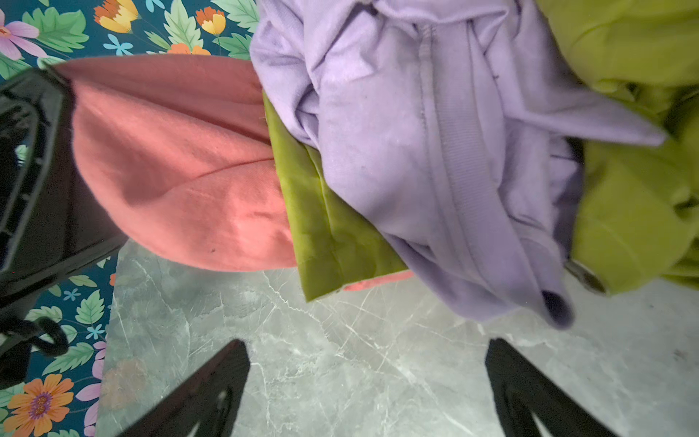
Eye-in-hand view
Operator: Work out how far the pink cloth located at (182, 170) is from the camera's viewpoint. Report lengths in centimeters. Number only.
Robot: 13.2
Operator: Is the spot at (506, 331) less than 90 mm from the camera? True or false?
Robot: False.
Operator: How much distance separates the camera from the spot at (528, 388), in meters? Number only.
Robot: 0.070
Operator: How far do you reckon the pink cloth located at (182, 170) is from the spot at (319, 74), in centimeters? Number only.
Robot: 9.0
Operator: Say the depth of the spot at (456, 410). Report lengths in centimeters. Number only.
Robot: 17.9
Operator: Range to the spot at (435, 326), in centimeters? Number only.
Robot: 19.8
